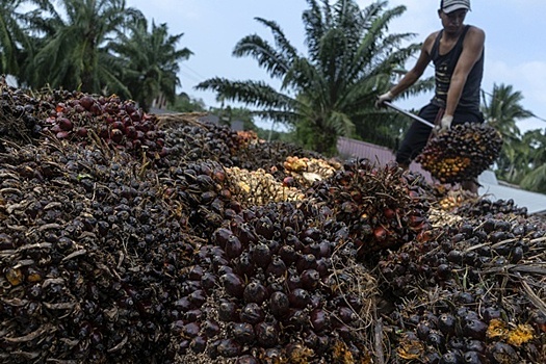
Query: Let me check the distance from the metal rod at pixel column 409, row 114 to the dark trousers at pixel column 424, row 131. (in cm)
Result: About 30.9 centimeters.
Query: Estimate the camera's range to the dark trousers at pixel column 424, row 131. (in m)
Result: About 4.304 meters.
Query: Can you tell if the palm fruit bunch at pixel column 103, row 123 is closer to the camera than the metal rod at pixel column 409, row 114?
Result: Yes.
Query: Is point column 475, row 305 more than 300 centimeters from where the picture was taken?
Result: No.
